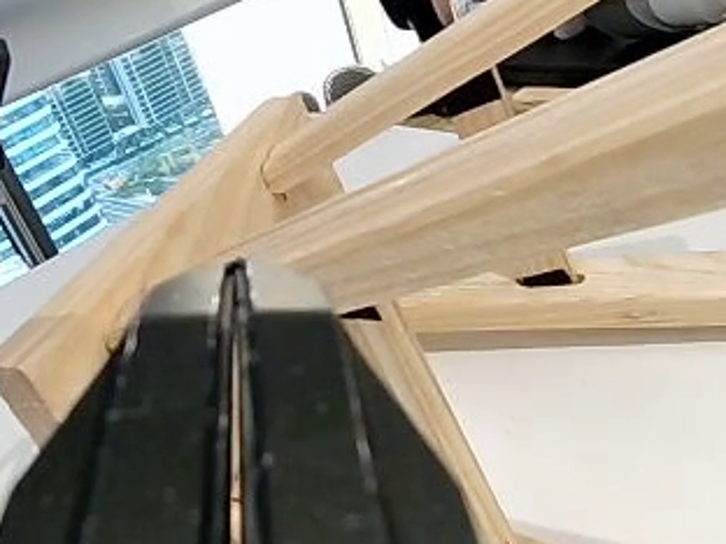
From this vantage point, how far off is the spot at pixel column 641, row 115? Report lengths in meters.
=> 0.117m
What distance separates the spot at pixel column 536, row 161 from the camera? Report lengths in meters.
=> 0.125m
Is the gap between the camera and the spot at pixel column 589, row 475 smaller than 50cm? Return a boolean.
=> True
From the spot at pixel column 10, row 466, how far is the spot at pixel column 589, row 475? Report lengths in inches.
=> 12.5in
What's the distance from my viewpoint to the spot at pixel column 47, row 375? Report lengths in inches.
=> 6.0in
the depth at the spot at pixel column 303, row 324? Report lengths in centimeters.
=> 7.9cm
